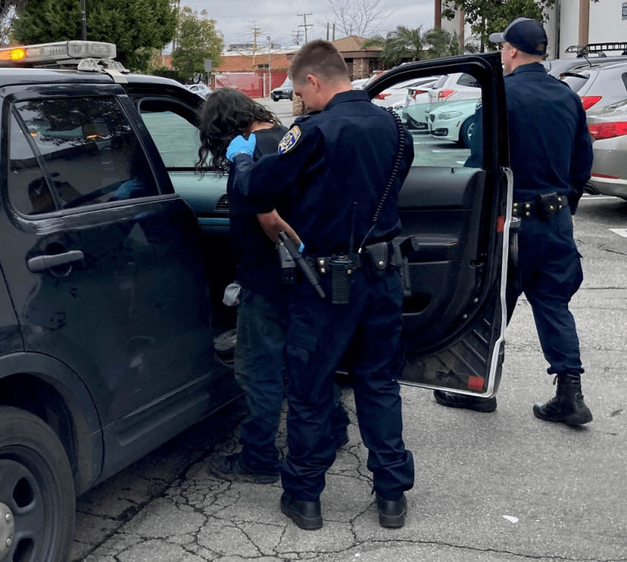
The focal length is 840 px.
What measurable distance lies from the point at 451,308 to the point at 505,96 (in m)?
0.95

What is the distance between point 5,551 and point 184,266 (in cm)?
122

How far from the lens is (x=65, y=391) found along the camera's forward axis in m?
2.66

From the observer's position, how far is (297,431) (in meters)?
3.18

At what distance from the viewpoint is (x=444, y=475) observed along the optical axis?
3.67 meters

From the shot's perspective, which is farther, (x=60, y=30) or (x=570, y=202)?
(x=60, y=30)

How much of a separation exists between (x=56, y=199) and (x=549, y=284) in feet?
7.92

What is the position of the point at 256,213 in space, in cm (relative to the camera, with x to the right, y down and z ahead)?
(-21, -25, 311)

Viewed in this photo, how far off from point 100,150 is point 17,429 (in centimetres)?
107

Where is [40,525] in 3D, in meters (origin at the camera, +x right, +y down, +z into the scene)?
(-0.85, 0.76, 2.62)

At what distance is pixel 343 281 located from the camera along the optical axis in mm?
2984

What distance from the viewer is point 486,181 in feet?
11.9

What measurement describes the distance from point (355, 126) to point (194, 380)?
118 centimetres

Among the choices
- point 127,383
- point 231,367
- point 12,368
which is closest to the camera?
point 12,368

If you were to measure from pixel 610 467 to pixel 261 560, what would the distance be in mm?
1678

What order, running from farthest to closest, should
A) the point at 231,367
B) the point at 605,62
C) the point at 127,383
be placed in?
the point at 605,62, the point at 231,367, the point at 127,383

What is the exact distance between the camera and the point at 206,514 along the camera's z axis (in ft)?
10.8

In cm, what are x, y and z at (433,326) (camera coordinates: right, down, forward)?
(54, 21, 382)

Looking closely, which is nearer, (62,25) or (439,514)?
(439,514)

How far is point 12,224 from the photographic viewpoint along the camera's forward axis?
99.0 inches

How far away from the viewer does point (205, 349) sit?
3.38 m

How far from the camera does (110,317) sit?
2828mm
